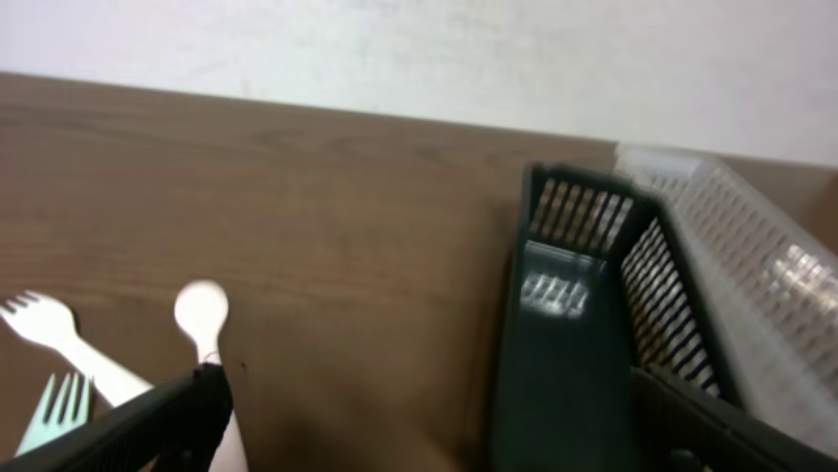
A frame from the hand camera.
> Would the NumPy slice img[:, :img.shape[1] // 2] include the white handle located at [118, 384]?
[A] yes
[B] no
A
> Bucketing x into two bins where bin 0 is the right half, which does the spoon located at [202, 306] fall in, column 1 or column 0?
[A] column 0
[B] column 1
B
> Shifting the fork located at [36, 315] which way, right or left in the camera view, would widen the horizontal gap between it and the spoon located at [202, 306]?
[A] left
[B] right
A
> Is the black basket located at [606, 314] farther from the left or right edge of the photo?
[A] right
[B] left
B
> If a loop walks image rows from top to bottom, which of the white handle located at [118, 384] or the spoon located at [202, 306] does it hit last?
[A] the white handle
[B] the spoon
A
